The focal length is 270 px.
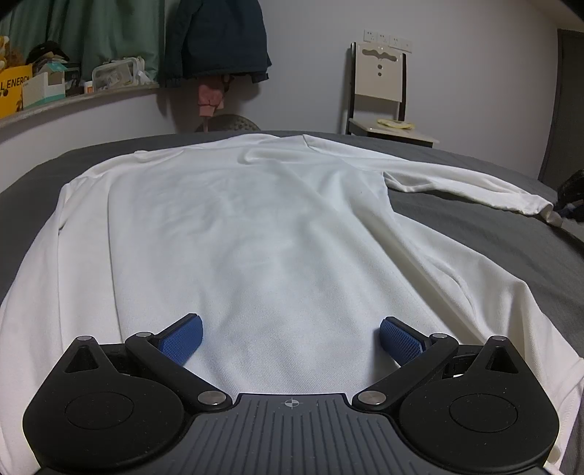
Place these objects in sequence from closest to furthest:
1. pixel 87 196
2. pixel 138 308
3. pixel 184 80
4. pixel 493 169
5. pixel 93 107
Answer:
1. pixel 138 308
2. pixel 87 196
3. pixel 493 169
4. pixel 93 107
5. pixel 184 80

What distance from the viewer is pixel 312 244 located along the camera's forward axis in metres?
0.193

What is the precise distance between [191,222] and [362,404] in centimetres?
19.4

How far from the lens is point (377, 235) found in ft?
0.661

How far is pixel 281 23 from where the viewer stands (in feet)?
3.851

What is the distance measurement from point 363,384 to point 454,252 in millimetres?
137

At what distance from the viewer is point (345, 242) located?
194 mm

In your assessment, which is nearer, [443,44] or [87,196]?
[87,196]

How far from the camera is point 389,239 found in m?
0.195

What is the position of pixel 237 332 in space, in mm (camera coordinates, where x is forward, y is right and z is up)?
(138, -27, -41)

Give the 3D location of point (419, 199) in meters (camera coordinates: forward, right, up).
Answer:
(0.315, 0.164, 0.069)

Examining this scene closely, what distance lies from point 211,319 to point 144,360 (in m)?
0.067

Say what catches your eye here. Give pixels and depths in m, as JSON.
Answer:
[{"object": "white shirt", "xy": [255, 237], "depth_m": 0.200}]

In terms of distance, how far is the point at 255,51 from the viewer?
3.470ft

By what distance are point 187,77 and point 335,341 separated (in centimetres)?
138.6

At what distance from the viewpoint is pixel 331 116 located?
1519 mm

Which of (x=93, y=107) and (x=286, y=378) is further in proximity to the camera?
(x=93, y=107)

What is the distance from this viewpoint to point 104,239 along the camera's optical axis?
196mm
